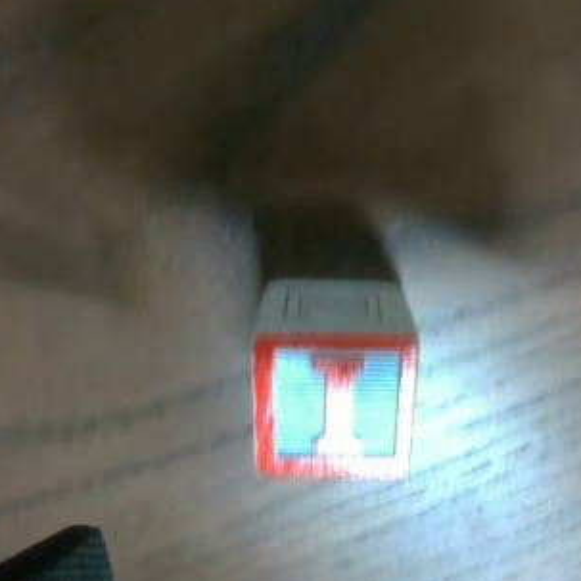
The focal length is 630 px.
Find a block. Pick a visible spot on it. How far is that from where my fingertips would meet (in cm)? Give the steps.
Where the fingertips would meet: pixel (378, 561), depth ≈ 9.5 cm
Block: pixel (334, 348), depth ≈ 10.9 cm
Ahead = object depth - fingertip depth = 10.9 - 9.5 = 1.4 cm
Right of the fingertips ≈ -0.8 cm
Down from the fingertips ≈ -3.2 cm
Straight-line distance = √(ahead² + right² + down²) = √(1.4² + (-0.8)² + (-3.2)²) = 3.6 cm
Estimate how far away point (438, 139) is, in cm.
12.6
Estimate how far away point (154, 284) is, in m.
0.132
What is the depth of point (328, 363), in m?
0.109
